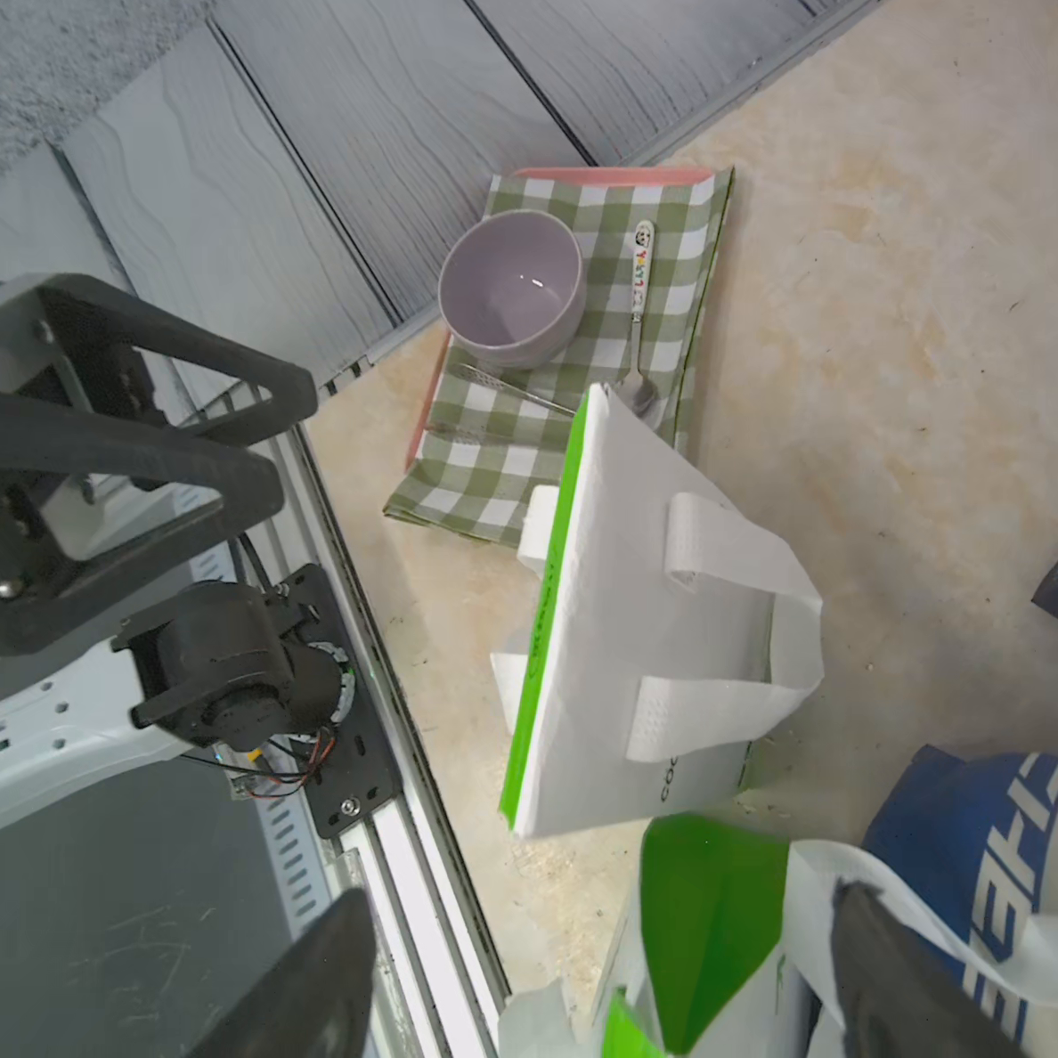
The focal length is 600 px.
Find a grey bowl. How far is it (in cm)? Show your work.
Location: (508, 284)
Edges: (494, 215), (533, 368)
Size in the image = sqrt((533 - 494)^2 + (368 - 215)^2) = 158 px
Actual size: about 12.0 cm
Distance from the camera = focal length * actual size / size in the image = 600 * 12.0 / 158 = 45.6 cm
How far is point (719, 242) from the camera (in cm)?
47.8
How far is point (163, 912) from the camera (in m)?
0.462
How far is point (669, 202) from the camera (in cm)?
48.4
